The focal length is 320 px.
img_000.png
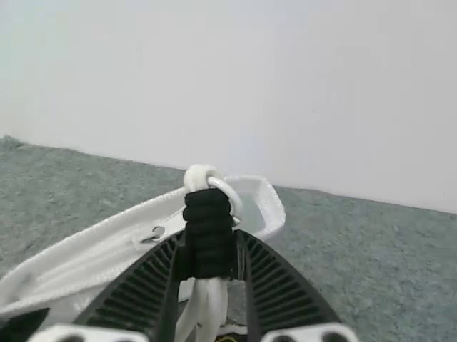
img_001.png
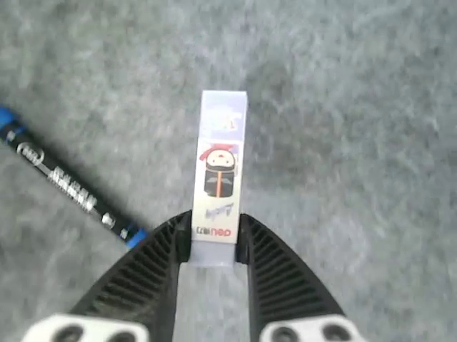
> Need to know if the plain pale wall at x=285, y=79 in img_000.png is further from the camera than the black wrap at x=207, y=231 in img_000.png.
Yep
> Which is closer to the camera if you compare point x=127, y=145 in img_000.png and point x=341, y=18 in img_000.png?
Point x=341, y=18 in img_000.png
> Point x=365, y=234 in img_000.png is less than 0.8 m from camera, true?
Yep
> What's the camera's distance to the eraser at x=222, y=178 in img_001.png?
~0.119 m
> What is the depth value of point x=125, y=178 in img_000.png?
~0.494 m
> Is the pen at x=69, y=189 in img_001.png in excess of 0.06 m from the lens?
Yep
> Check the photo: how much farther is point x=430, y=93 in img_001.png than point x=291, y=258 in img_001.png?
~0.043 m
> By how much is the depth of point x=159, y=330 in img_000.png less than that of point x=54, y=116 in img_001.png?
0.072 m
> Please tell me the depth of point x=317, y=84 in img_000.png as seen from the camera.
~0.428 m
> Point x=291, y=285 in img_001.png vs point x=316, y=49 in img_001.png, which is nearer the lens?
Point x=291, y=285 in img_001.png
